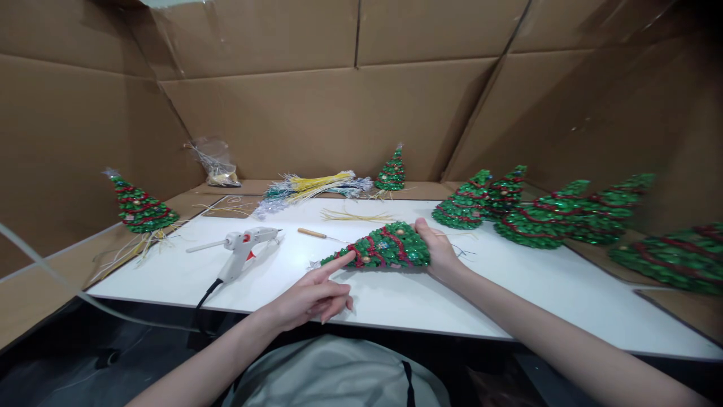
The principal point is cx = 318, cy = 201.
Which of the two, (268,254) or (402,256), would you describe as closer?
(402,256)

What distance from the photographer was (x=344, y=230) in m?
0.413

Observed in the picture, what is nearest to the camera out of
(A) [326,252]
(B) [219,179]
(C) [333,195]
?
(A) [326,252]

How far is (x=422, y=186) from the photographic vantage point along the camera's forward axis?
63.0 centimetres

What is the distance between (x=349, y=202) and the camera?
542 mm

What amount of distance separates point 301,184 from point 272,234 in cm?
29.2

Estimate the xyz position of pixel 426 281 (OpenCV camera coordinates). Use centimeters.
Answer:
(17.5, 17.2, 28.7)

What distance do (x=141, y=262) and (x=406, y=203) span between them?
65.2 centimetres

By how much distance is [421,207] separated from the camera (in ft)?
1.666

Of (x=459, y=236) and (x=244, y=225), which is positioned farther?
(x=244, y=225)

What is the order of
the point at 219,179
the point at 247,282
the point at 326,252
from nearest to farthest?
the point at 247,282 < the point at 326,252 < the point at 219,179

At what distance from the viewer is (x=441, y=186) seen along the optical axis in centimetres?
63.5

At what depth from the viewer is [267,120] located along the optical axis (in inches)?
23.68

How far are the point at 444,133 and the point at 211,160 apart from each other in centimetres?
83.0

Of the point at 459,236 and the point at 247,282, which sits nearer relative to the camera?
the point at 247,282

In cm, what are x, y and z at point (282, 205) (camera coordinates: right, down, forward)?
(-11.1, 1.3, 54.1)

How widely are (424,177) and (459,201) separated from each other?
319mm

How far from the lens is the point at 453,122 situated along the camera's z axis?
1.731ft

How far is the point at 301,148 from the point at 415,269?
0.575 metres

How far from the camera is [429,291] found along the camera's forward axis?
271 millimetres

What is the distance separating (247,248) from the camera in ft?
1.016

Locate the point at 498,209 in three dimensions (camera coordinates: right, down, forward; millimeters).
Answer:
(423, 23, 415)

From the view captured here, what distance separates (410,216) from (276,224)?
35.0cm
